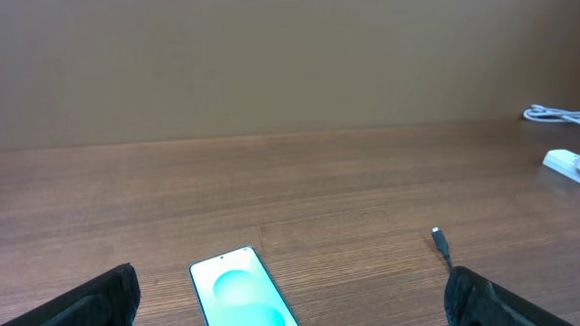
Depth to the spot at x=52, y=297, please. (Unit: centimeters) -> 29.2 centimetres.
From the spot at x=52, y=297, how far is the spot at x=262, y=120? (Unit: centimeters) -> 42.9 centimetres.
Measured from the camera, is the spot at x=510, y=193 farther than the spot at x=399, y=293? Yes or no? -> Yes.
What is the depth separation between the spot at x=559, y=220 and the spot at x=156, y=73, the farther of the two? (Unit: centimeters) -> 13.2 centimetres.
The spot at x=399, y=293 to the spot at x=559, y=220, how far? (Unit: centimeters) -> 28.5 centimetres.
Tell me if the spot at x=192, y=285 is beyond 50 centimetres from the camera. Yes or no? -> No.
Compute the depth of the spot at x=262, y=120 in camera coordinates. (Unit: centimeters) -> 63.1 centimetres.
